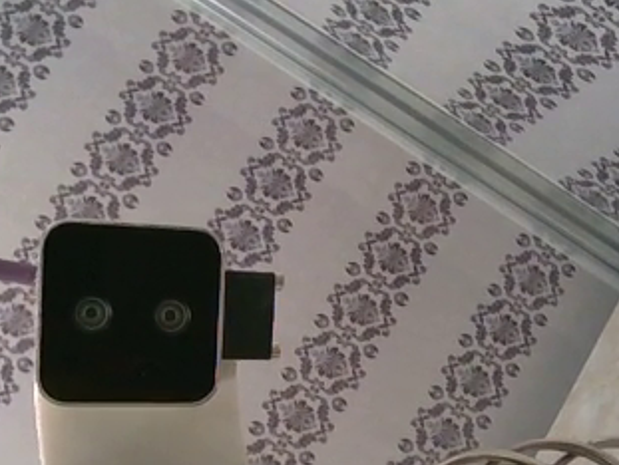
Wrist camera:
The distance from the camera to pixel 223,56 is 78 centimeters.
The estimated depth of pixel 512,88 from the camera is 69 centimeters.
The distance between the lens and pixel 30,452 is 68 centimeters.
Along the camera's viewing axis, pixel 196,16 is 79 centimeters out.
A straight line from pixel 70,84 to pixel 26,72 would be 4 centimeters long.
